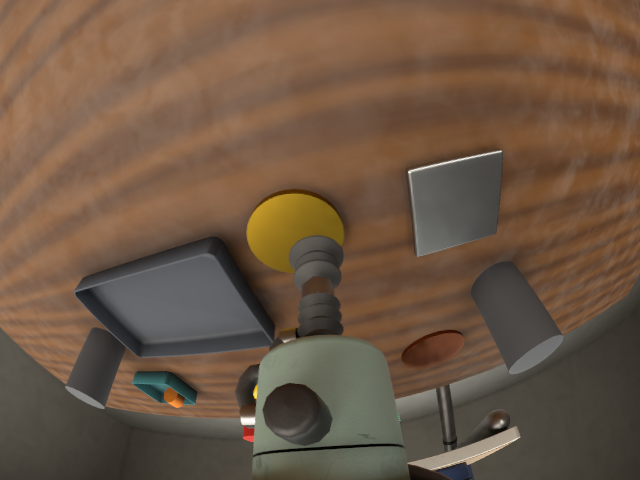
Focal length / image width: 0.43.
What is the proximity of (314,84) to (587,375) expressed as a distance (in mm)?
5120

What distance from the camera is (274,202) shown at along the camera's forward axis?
0.20 metres

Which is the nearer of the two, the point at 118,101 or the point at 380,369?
the point at 380,369

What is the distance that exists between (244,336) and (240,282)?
9.9 cm

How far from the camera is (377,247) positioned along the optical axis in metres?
0.25

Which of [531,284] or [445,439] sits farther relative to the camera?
[445,439]

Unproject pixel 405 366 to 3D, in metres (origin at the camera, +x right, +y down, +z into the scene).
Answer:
(0.136, 0.201, 0.394)

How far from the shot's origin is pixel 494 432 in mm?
338

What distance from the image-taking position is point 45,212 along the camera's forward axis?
19.7 cm

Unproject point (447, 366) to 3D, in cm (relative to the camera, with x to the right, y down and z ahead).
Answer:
(22.4, 22.2, 41.5)

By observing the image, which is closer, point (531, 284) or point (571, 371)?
point (531, 284)

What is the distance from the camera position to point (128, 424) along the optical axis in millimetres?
3712

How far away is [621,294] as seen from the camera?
387 millimetres

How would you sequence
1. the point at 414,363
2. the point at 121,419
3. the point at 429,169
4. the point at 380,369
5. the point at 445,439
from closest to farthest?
the point at 380,369 → the point at 429,169 → the point at 414,363 → the point at 445,439 → the point at 121,419

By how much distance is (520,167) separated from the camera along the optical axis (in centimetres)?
20.0

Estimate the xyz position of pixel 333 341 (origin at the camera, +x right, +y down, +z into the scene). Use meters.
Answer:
(0.003, 0.026, 0.067)

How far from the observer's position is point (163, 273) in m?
0.25

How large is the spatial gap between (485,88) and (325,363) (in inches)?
8.46

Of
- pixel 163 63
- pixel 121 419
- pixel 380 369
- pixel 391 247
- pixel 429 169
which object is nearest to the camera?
pixel 380 369

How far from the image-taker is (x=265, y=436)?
5.2 cm

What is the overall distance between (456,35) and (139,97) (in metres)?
0.23

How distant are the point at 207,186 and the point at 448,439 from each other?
1097 millimetres

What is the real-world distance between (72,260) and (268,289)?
0.25 meters
